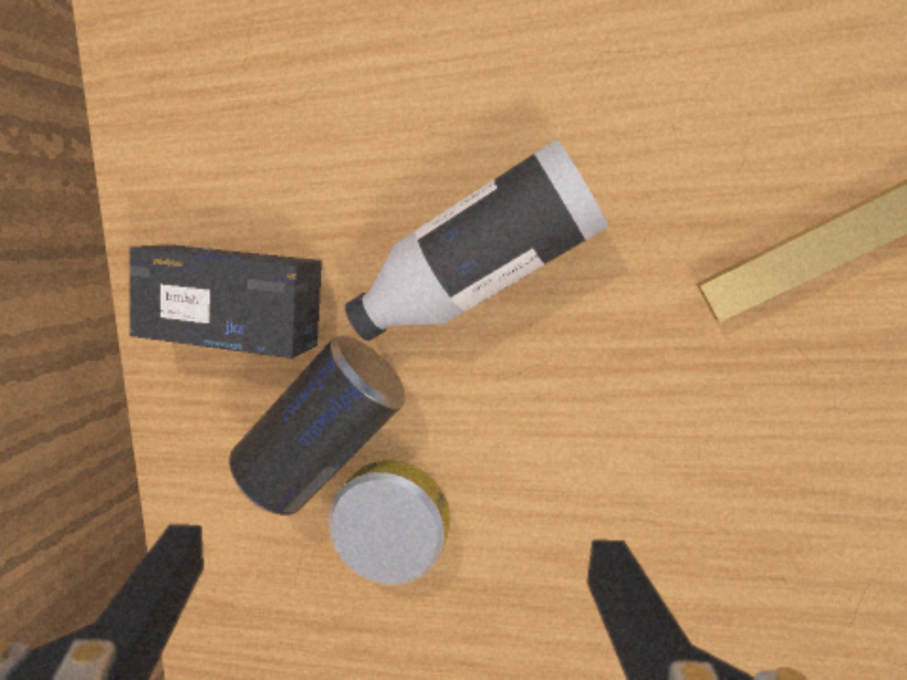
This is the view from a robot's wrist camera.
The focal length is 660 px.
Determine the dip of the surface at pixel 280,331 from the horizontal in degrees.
0°
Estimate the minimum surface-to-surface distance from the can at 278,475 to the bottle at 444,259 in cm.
1.1cm
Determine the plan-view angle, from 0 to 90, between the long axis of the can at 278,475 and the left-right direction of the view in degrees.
46°
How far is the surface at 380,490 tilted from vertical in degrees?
88°
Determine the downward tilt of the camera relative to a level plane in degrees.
76°
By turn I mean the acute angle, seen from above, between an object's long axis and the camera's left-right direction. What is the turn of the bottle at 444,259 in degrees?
31°
